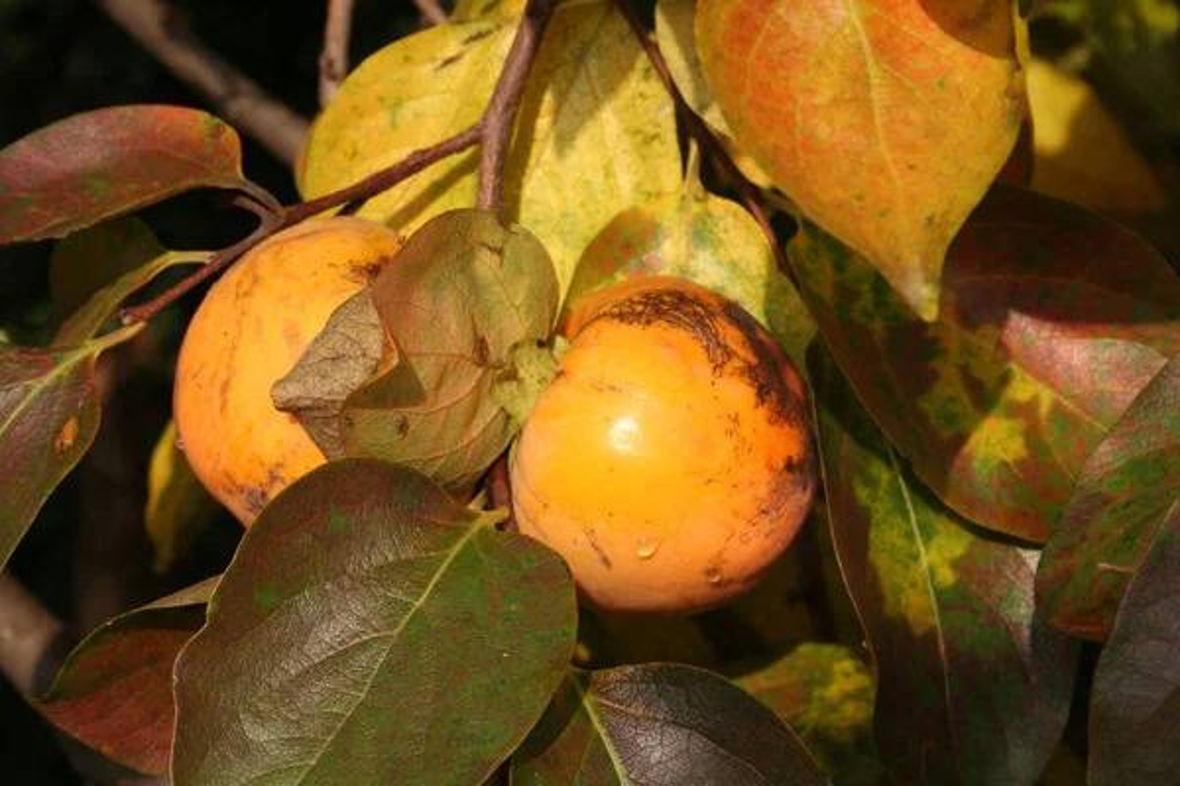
Query: Exceeds 4.6 cm in width: the yellow-orange persimmon at 665,450? (Y/N)
Result: Y
Query: How far is the brown withered leaf at 335,370 to the yellow-orange persimmon at 665,450? No need to be exact. Reply in plain English.
Result: Close to 7 cm.
Query: Measure how far the curled dry leaf at 451,346 and the yellow leaf at 1086,148 are from each other. No need to be exact. Reply in plain English.
Result: roughly 23 cm
Query: What is the depth value of the yellow-orange persimmon at 665,450? No need to be exact. Reply in plain English.
Result: Maybe 49 cm.
